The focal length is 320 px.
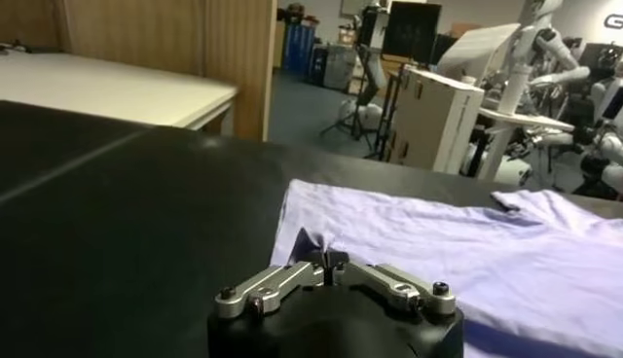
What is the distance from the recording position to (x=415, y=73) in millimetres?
1610

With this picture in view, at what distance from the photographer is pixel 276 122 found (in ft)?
11.801

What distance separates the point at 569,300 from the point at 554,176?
3.612 m

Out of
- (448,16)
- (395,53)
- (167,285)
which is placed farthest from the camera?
(448,16)

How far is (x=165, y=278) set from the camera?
0.262 meters

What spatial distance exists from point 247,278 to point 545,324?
254 millimetres

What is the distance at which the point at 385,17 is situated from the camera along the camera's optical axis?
2783 millimetres

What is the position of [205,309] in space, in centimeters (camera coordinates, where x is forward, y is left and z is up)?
(24.2, 8.1, -9.9)

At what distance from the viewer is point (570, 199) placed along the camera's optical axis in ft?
1.838

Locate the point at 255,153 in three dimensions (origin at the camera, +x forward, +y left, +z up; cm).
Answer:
(53.2, 9.4, 4.5)

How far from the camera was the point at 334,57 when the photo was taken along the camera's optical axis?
6.053 m

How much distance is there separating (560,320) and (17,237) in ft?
1.572

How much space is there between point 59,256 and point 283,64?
7.240 m

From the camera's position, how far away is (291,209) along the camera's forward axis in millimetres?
377

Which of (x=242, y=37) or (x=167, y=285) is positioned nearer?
(x=167, y=285)

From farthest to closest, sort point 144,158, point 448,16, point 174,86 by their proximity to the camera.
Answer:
point 448,16
point 174,86
point 144,158

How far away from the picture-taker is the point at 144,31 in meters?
1.250

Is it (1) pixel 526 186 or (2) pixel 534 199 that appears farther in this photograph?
(1) pixel 526 186

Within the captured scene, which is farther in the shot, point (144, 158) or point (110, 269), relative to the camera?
point (144, 158)

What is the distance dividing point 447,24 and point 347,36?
1.921 meters

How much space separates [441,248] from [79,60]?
1.267 m

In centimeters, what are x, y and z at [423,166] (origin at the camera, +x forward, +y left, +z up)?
(139.5, -49.0, 5.8)

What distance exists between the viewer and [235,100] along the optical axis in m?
1.148
